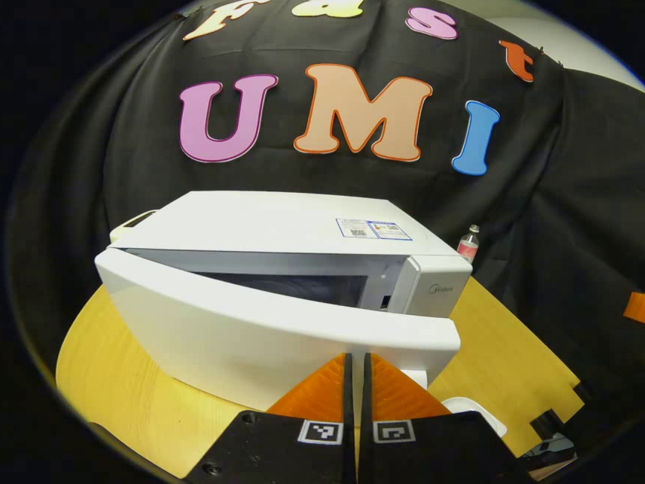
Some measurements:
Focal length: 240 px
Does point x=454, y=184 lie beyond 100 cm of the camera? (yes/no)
no
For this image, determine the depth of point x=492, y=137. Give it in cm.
It's 53.8 cm away.
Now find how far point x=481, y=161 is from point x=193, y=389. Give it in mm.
About 938 mm apart.
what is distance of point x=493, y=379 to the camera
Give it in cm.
About 27.0 cm from the camera.
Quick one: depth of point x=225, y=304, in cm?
It's roughly 13.2 cm from the lens.
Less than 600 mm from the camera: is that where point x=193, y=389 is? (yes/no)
yes
